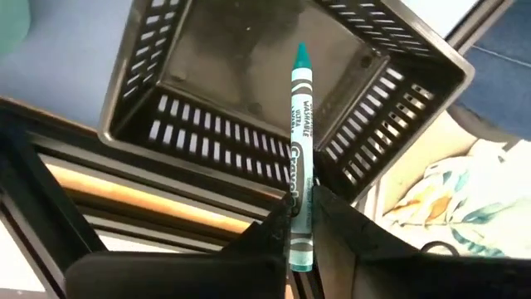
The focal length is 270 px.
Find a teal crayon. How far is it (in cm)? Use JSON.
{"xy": [301, 158], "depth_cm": 10.2}
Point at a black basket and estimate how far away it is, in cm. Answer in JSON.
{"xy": [196, 113], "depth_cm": 17.0}
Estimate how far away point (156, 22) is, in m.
0.114
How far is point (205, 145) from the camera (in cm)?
15.6
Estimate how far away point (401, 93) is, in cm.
16.5
